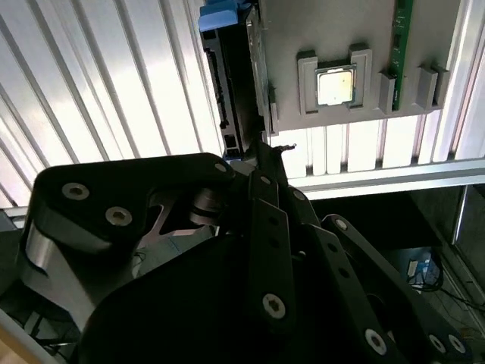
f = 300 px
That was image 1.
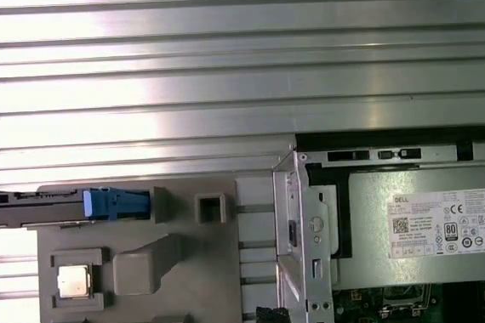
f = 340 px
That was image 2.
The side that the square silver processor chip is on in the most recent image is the left.
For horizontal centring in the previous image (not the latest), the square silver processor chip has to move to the left.
